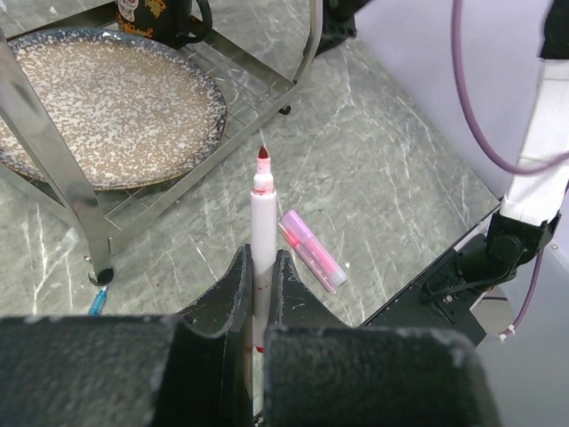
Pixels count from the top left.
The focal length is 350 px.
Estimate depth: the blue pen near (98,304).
The camera is 34.6 cm from the blue pen near (98,304).

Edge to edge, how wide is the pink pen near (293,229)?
I'd put it at 3.2 cm.

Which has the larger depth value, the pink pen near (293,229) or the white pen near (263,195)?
My answer is the pink pen.

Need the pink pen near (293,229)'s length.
11.6 cm or so.

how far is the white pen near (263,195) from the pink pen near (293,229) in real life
That's roughly 35.1 cm.

